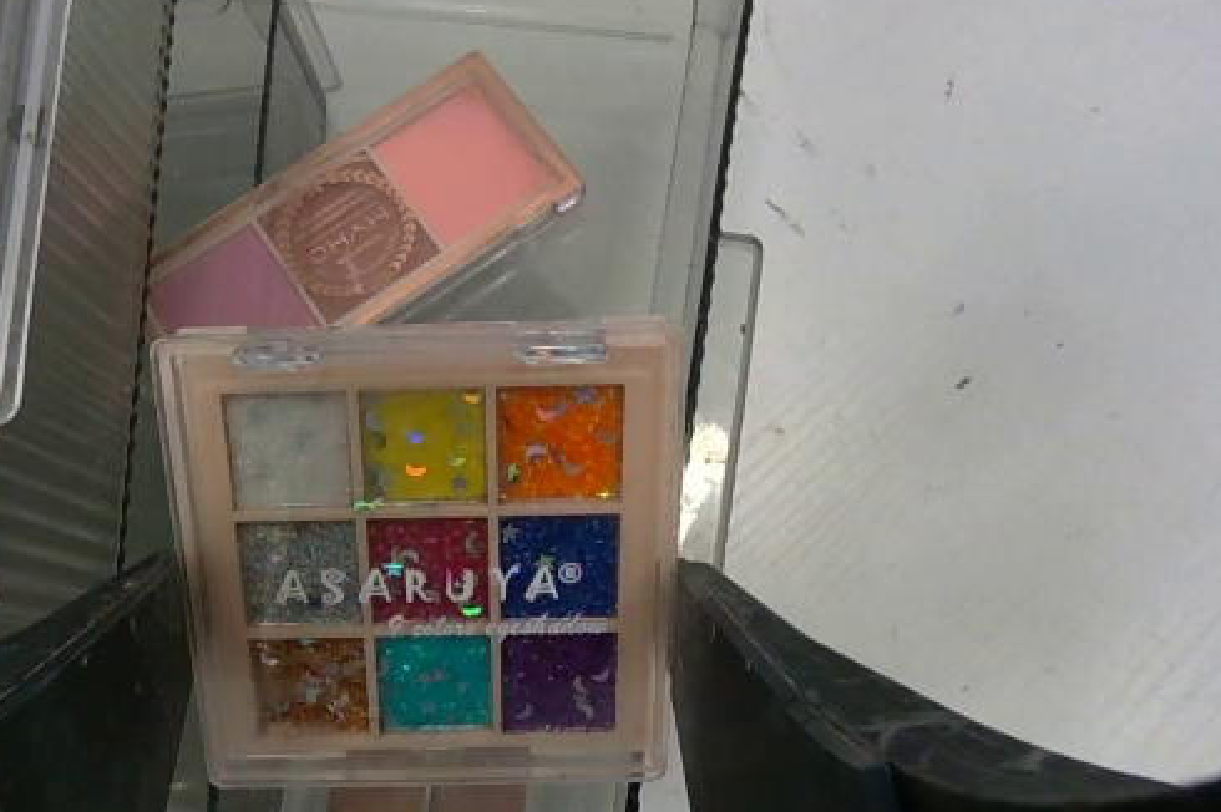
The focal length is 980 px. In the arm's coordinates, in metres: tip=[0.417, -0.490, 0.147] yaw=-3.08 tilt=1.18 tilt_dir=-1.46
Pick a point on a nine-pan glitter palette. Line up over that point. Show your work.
Nine-pan glitter palette: at (417, 576)
Where the gripper would land: (432, 582)
Error right in the image ≈ -0.002 m
Error up in the image ≈ 0.000 m
Image right, in the arm's axes = (cos(yaw), sin(yaw)) = (cos(-3.08), sin(-3.08)) = (-0.998, -0.062)
Image up, in the arm's axes = (-sin(yaw), cos(yaw)) = (0.062, -0.998)
Move = error right * image right + error up * image up = -0.002 * (-0.998, -0.062) + 0.000 * (0.062, -0.998) = (0.002, 0.000) m
Target = tip + move = (0.417, -0.490) + (0.002, 0.000) = (0.419, -0.490) m
Length of the move = sqrt(0.002^2 + 0.000^2) = 0.002 m
Lined up before the move (within 0.02 m)? 0.002 < 0.02, so yes
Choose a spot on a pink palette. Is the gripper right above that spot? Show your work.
Pink palette: at (375, 215)
Where the gripper would land: (432, 582)
Error right in the image ≈ -0.023 m
Error up in the image ≈ 0.098 m
Image right, in the arm's axes = (cos(yaw), sin(yaw)) = (cos(-3.08), sin(-3.08)) = (-0.998, -0.062)
Image up, in the arm's axes = (-sin(yaw), cos(yaw)) = (0.062, -0.998)
Move = error right * image right + error up * image up = -0.023 * (-0.998, -0.062) + 0.098 * (0.062, -0.998) = (0.029, -0.096) m
Target = tip + move = (0.417, -0.490) + (0.029, -0.096) = (0.446, -0.586) m
Length of the move = sqrt(0.029^2 + (-0.096)^2) = 0.100 m
Lined up (within 0.02 m)? 0.100 >= 0.02, so no
